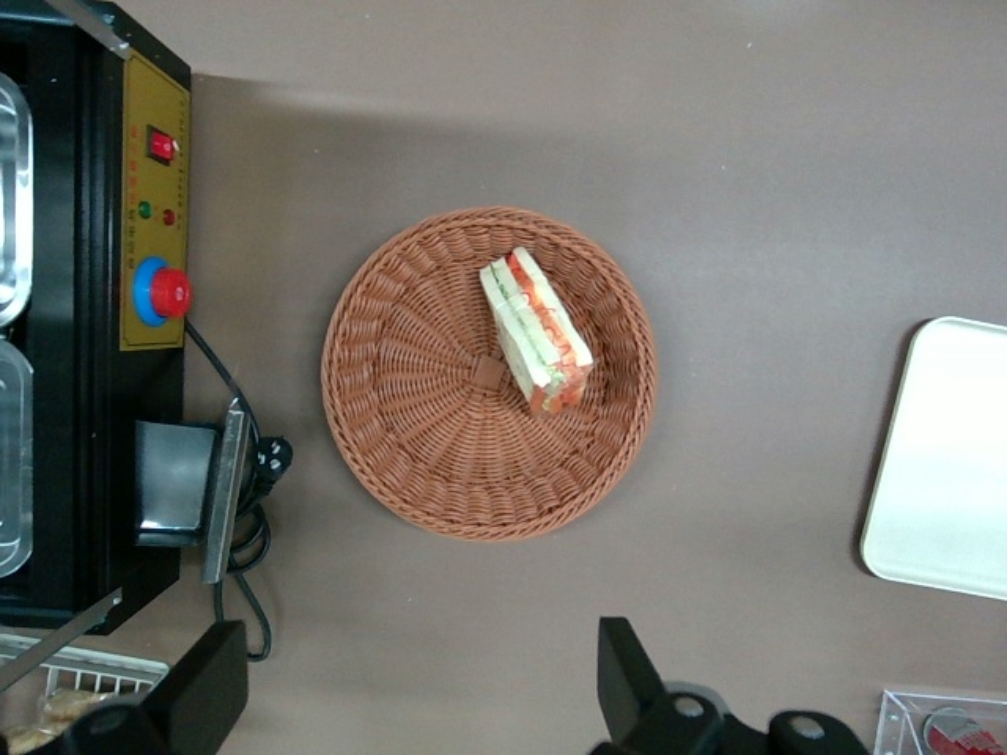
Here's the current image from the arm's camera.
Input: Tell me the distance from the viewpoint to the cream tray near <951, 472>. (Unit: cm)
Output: I'd estimate 59.9 cm.
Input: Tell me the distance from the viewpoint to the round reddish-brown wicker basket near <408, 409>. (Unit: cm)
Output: I'd estimate 56.9 cm.
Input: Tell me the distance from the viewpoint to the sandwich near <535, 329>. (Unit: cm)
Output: I'd estimate 49.0 cm.
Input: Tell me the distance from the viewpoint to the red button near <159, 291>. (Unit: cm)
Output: I'd estimate 48.8 cm.
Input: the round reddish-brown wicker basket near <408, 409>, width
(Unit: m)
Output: About 0.291 m, judging by the image.
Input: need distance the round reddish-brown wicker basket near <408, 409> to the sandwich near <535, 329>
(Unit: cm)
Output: 15.5 cm or so.
